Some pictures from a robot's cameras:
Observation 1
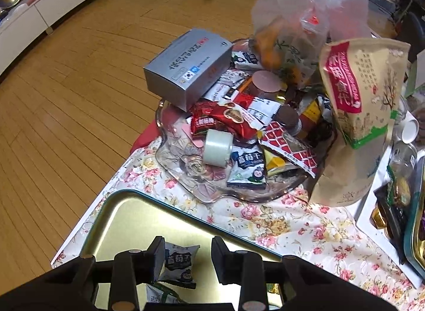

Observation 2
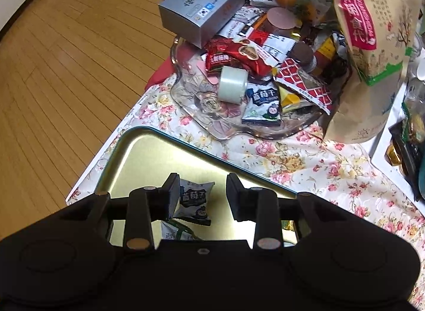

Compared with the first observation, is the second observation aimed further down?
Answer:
yes
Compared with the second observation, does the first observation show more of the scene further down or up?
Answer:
up
